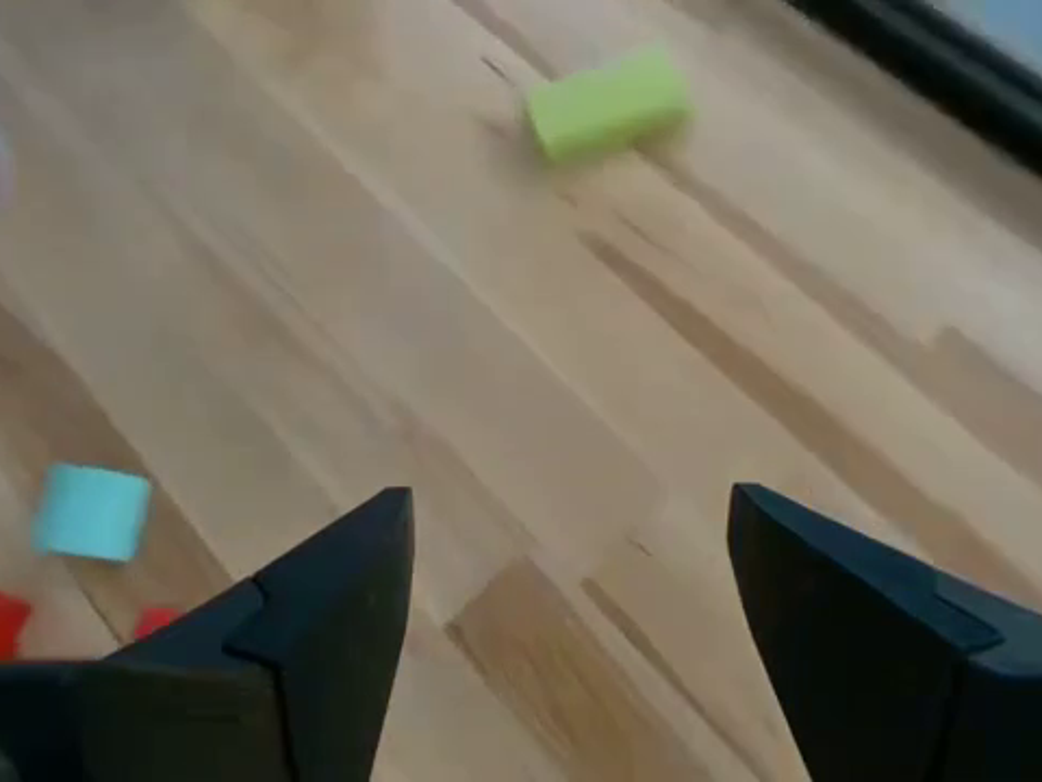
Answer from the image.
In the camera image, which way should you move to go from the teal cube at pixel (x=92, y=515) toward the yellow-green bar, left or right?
Right
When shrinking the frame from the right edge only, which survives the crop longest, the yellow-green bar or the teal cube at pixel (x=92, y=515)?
The teal cube
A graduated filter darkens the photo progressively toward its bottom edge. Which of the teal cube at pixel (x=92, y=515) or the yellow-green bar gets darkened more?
The teal cube
